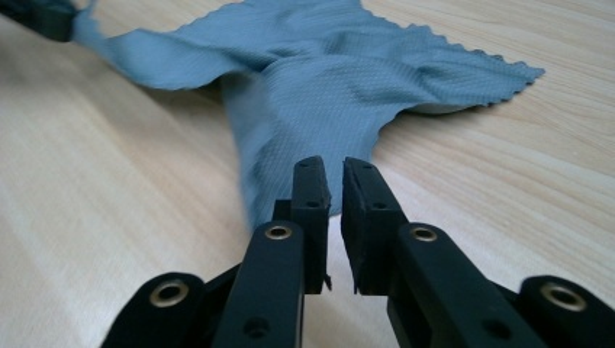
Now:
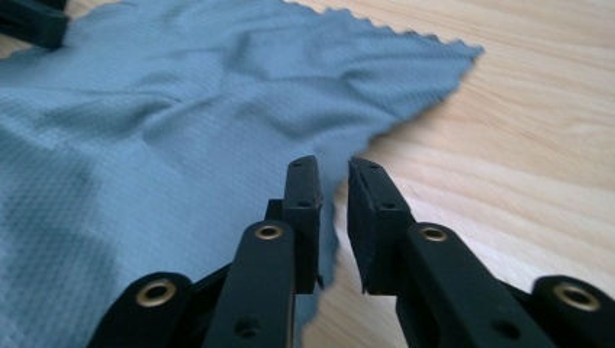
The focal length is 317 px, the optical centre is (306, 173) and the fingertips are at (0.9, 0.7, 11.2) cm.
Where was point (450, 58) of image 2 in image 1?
[509, 75]
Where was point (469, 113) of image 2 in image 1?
[525, 115]
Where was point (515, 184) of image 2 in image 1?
[561, 171]
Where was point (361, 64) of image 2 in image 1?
[434, 63]
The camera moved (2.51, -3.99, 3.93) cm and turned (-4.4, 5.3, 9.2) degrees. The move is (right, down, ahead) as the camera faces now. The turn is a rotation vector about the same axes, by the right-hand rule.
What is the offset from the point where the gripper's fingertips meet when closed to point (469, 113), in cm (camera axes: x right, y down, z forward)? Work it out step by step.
In image 1: (525, 115)
Lens distortion: small
Without the rotation = (525, 115) rotated by (4.4, -5.3, -9.2) degrees = (475, 62)
Disparity in y = 62 - 113 = -51 px
Pixels from centre = 62 - 173 = -111 px
Depth = (focal length * move down - pixels from centre * move ahead) / disparity = (317 * (-3.99) - (-111) * 3.93) / (-51) = (-1264.83 - (-436.23)) / (-51) = -828.6 / (-51) = 16.2 cm
Right of the camera = (x - centre x) * depth / focal length = (469 - 306) * 16.2 / 317 = 8.3 cm
Down from the camera = (y - centre y) * depth / focal length = (113 - 173) * 16.2 / 317 = -3.1 cm
Offset = (right, down, depth) - fingertips = (8.3, -3.1, 16.2) - (0.9, 0.7, 11.2) = (7.4, -3.8, 5.0) cm
Is that point where the fingertips would close? no
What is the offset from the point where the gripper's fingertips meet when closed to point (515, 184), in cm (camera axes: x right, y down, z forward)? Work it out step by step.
In image 1: (561, 171)
Lens distortion: small
Without the rotation = (561, 171) rotated by (4.4, -5.3, -9.2) degrees = (513, 111)
Disparity in y = 111 - 184 = -73 px
Pixels from centre = 111 - 173 = -62 px
Depth = (focal length * move down - pixels from centre * move ahead) / disparity = (317 * (-3.99) - (-62) * 3.93) / (-73) = (-1264.83 - (-243.66)) / (-73) = -1021.17 / (-73) = 14.0 cm
Right of the camera = (x - centre x) * depth / focal length = (515 - 306) * 14.0 / 317 = 9.2 cm
Down from the camera = (y - centre y) * depth / focal length = (184 - 173) * 14.0 / 317 = 0.5 cm
Offset = (right, down, depth) - fingertips = (9.2, 0.5, 14.0) - (0.9, 0.7, 11.2) = (8.3, -0.2, 2.8) cm
Is that point where the fingertips would close? no
